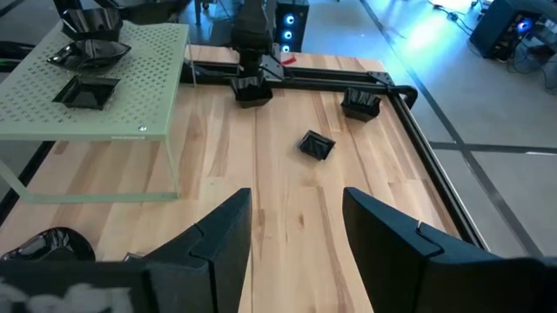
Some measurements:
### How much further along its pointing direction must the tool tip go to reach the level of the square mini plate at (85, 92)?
Close to 285 millimeters.

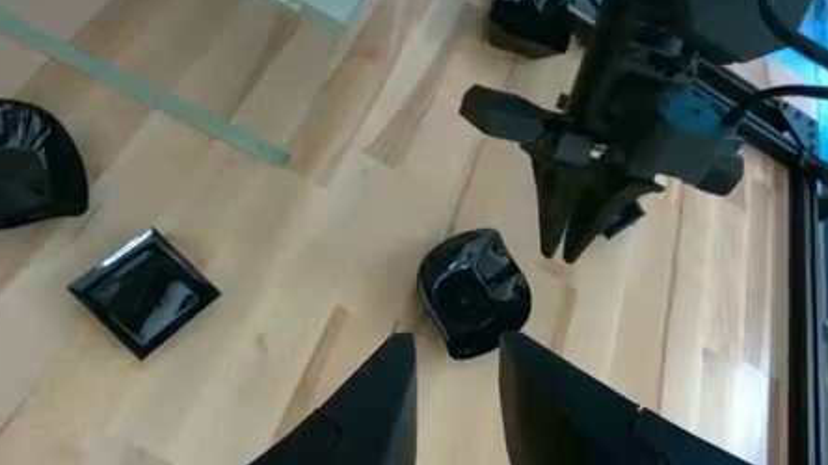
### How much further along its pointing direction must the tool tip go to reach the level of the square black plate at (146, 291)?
Close to 239 millimeters.

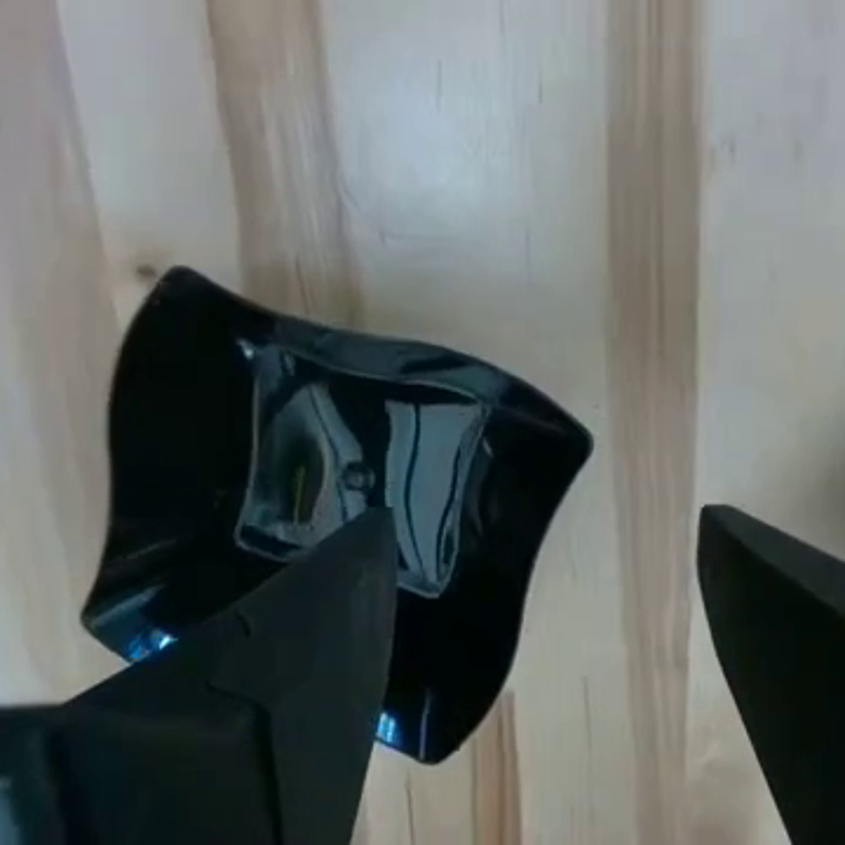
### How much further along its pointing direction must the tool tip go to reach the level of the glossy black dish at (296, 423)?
Close to 64 millimeters.

